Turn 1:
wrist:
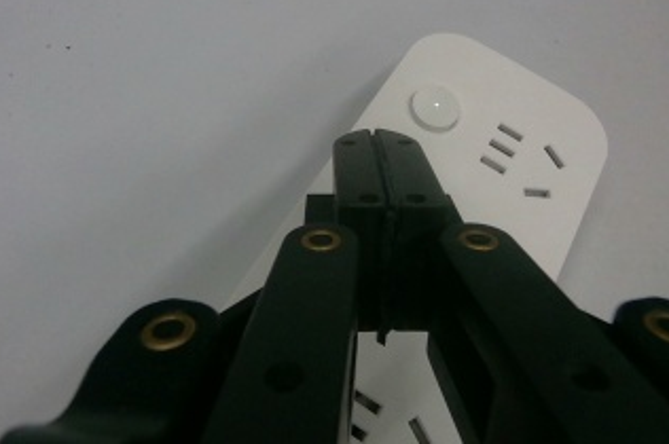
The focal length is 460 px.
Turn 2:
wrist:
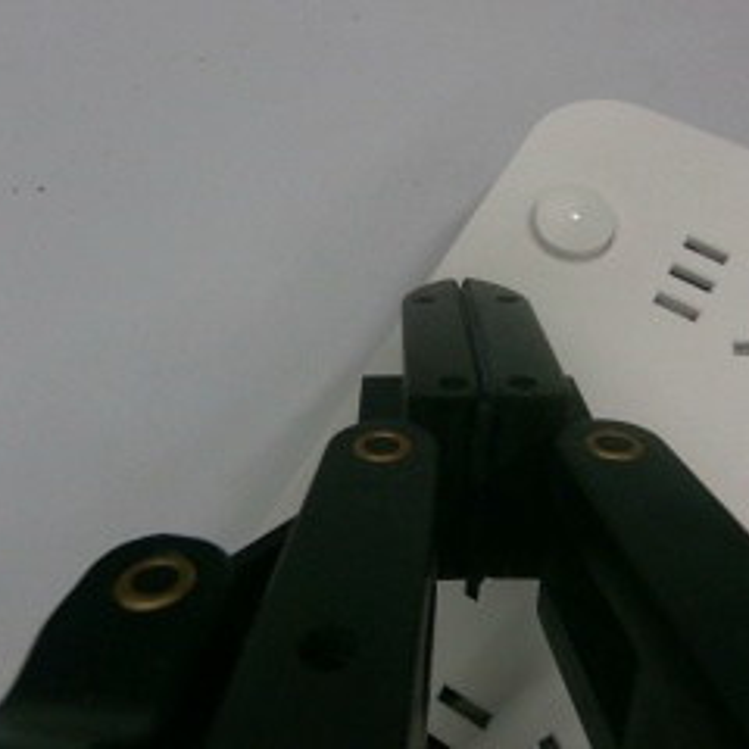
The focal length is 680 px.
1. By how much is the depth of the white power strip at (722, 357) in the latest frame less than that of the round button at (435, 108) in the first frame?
23 millimetres.
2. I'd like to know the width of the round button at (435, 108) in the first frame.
15 millimetres.
